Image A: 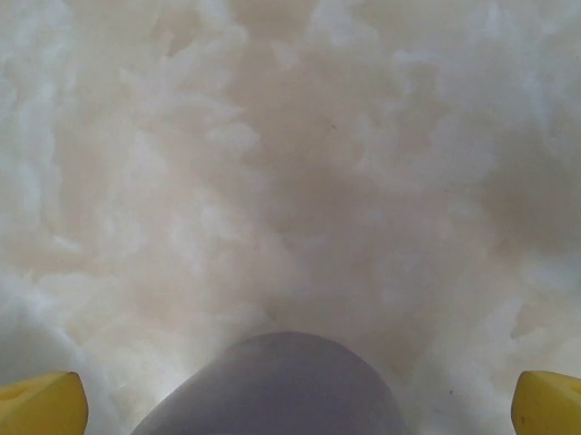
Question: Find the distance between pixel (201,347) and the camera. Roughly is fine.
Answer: ~174 mm

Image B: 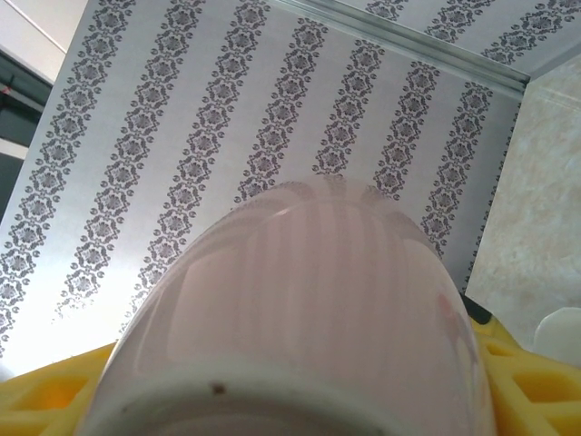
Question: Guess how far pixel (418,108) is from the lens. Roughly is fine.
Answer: ~791 mm

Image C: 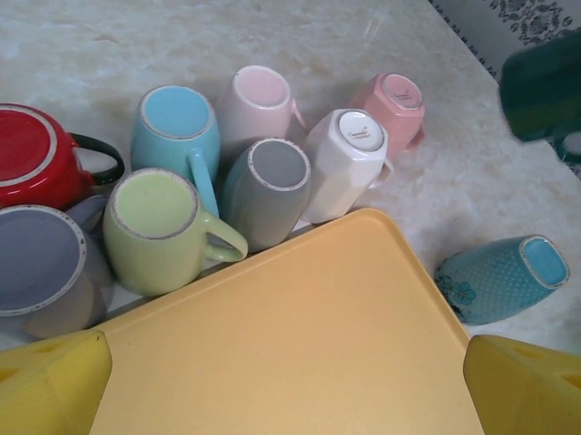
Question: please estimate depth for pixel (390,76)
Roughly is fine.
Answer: ~361 mm

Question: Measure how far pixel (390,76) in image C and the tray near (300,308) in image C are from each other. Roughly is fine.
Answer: ~250 mm

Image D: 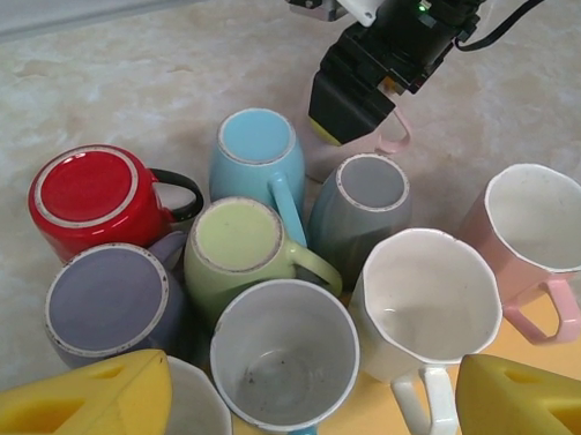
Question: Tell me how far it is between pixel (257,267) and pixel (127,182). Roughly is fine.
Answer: ~121 mm

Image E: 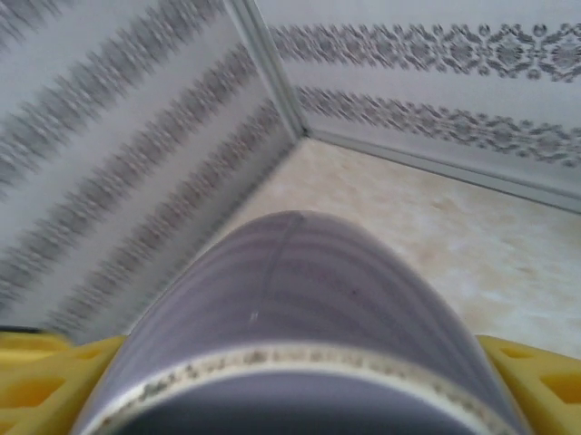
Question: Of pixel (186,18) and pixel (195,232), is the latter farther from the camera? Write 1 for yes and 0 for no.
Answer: 1

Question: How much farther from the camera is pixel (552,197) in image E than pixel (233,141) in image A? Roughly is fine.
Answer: 340 mm

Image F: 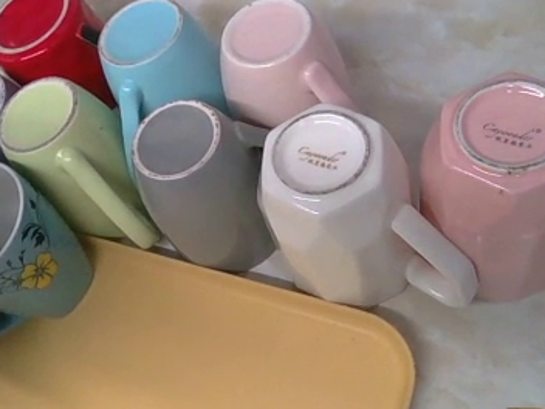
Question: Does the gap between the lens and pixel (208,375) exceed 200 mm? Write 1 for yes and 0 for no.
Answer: 1

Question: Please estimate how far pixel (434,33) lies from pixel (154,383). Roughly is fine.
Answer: ~307 mm

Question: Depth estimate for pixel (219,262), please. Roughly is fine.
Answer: ~380 mm

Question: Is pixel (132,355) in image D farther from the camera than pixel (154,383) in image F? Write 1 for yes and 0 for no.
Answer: 0

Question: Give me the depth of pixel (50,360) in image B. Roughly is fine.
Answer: ~720 mm

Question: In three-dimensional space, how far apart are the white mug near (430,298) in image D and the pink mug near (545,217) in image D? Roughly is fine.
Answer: ~109 mm

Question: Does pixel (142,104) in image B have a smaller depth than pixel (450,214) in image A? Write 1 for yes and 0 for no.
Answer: 0

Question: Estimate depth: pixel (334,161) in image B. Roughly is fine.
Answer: ~775 mm

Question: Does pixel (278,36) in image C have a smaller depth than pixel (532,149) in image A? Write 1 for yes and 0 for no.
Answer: 0

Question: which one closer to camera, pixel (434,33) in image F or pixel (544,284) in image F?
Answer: pixel (544,284) in image F

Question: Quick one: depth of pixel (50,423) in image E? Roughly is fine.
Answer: ~68 mm

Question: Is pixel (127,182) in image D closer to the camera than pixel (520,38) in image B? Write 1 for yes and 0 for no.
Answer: 1

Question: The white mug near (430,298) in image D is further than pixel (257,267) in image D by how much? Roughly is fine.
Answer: ~43 mm

